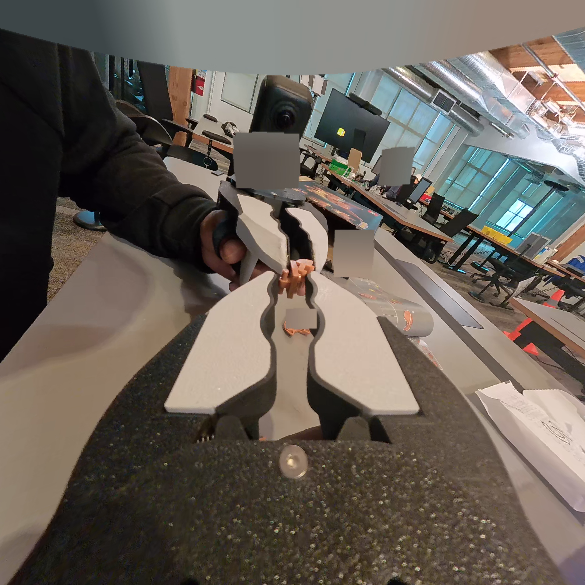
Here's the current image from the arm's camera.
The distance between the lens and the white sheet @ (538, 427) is 0.273 m.
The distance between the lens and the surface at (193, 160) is 1.844 m.
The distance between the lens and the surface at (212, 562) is 0.038 m.
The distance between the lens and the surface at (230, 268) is 0.259 m.
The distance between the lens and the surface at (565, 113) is 4.713 m.
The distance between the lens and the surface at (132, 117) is 0.401 m.
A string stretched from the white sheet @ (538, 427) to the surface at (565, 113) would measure 7.570 m.
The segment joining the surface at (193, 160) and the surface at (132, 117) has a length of 1.678 m.
